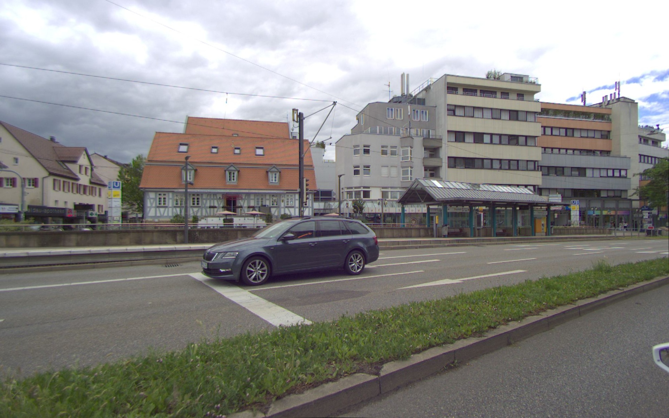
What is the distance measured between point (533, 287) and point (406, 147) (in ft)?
152

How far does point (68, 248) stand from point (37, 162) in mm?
40787

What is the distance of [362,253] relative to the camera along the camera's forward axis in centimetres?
902

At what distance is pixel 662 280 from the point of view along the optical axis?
25.1 feet

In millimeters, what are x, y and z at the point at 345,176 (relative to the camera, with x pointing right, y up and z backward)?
(1229, 4947, -50537)

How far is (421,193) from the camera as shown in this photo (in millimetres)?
32551

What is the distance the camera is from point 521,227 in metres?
36.4

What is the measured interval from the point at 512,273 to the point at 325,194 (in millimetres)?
47608

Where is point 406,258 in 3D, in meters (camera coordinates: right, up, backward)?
(2.41, -1.59, -11.97)

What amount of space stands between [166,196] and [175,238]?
71.8 ft

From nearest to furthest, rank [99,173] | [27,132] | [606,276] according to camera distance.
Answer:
[606,276] → [27,132] → [99,173]

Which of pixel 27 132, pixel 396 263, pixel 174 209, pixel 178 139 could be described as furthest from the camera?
pixel 27 132

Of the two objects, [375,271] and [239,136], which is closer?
[375,271]

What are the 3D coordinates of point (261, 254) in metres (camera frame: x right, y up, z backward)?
(-1.63, -0.89, -7.41)

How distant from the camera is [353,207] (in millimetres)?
48429

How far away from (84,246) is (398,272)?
1349 centimetres

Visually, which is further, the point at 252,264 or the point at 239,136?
the point at 239,136

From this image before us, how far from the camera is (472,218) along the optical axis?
3133 centimetres

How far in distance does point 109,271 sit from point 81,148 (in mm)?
54574

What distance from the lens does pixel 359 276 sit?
8.39m

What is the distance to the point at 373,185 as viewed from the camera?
164ft

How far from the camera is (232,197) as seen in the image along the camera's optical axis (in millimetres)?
35298

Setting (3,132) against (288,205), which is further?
(3,132)
